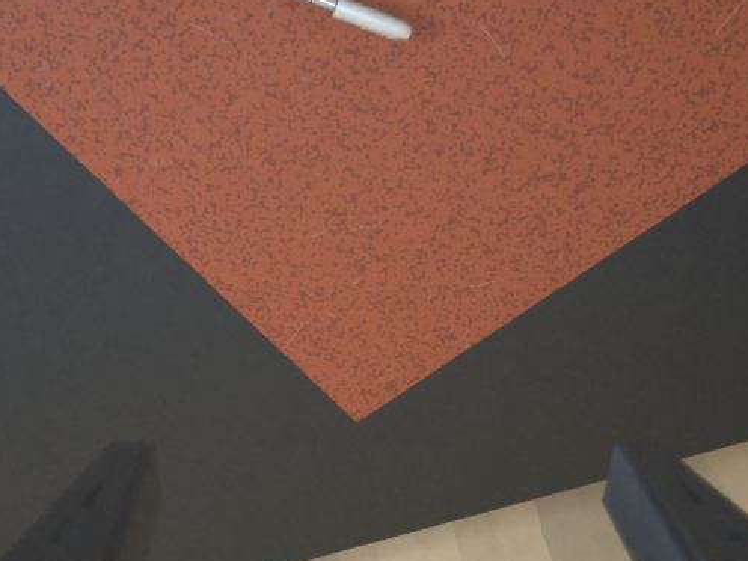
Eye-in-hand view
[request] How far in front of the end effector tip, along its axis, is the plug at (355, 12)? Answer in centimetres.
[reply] For the fingertips to be even with the plug at (355, 12), the arm must advance 28.1cm.
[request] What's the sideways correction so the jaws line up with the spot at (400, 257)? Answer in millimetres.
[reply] The side-to-side move that centers the gripper on the spot at (400, 257) is 42mm to the right.
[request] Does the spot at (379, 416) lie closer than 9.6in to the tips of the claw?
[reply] no
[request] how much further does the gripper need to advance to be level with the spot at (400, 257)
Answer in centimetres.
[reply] The along-axis distance from the fingertips to the spot at (400, 257) works out to 29.2cm.
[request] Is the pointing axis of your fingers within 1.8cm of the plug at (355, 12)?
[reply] no
